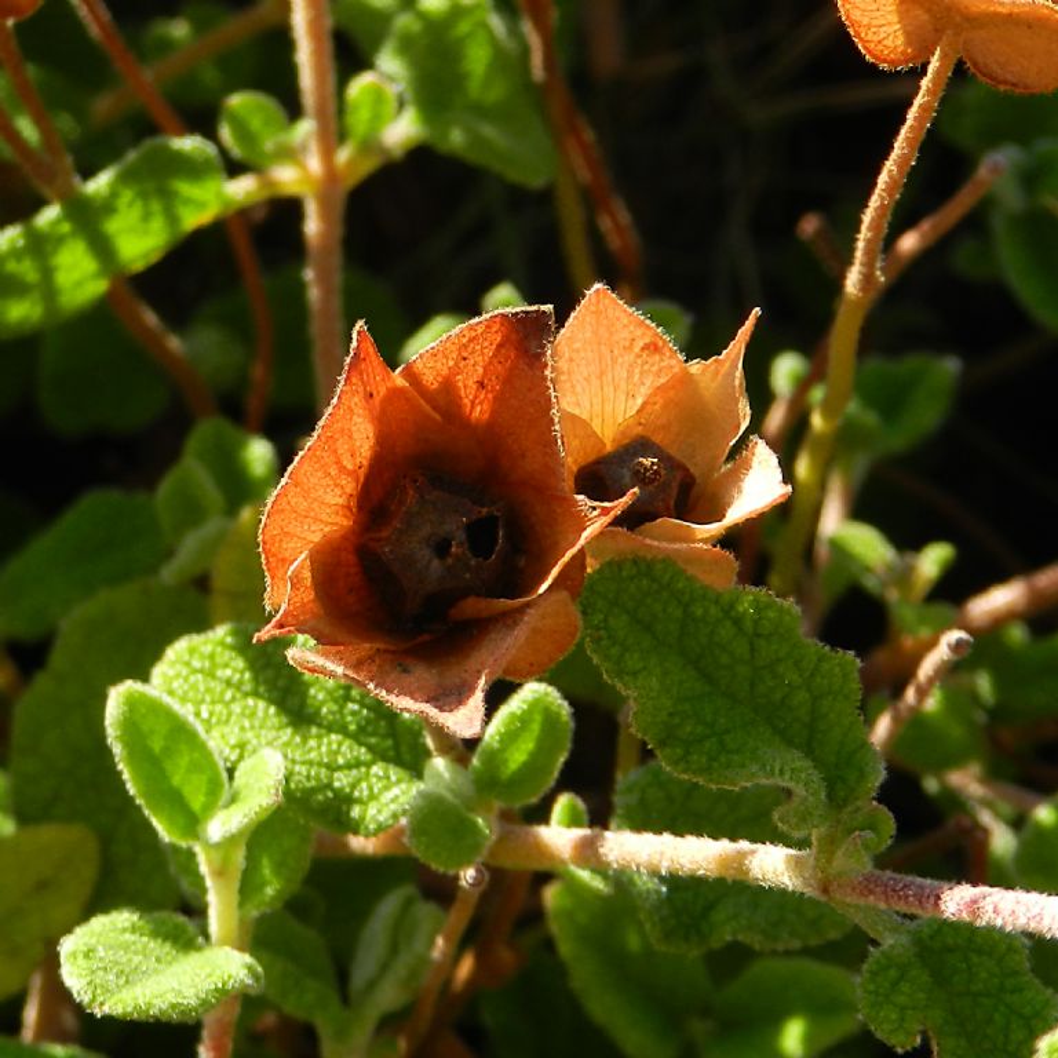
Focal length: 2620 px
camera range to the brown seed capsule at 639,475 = 5.8 inches
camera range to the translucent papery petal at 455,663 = 5.3 inches
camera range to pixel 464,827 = 5.8 inches
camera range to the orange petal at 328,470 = 5.4 inches
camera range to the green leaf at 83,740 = 7.1 inches
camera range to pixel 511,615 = 5.4 inches
